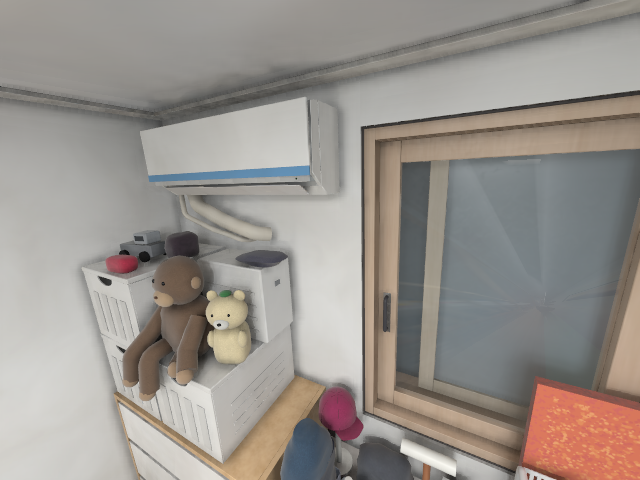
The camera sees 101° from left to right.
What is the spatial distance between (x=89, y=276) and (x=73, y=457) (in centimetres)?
74.0

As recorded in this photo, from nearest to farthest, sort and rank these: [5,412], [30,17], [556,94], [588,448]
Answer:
[30,17], [556,94], [588,448], [5,412]

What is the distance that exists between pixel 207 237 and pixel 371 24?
109.0cm

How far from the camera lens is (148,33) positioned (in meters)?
0.53

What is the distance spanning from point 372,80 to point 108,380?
1.56 m

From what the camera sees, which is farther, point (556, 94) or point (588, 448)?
point (588, 448)

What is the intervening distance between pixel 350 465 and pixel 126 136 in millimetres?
1648

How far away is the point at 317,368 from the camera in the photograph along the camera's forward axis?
1148mm

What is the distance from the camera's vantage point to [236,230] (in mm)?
1067

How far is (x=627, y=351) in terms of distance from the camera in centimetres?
65.3

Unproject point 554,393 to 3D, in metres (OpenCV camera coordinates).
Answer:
(0.583, 0.382, 0.654)

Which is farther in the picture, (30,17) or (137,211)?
(137,211)

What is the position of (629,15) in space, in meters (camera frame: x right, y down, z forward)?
(0.607, -0.440, 0.516)

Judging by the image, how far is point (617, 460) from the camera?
62.5 centimetres

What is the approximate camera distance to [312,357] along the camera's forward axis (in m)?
1.15

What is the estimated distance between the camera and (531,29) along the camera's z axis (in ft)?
1.82

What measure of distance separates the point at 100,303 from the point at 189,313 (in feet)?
1.45

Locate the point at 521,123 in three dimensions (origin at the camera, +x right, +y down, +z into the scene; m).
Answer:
(0.491, -0.284, 0.641)

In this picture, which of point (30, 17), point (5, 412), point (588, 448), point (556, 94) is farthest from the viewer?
point (5, 412)

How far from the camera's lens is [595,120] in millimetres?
627

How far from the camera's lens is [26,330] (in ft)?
2.98

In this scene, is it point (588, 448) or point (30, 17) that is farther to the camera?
point (588, 448)

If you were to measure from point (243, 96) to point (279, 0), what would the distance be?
0.53m
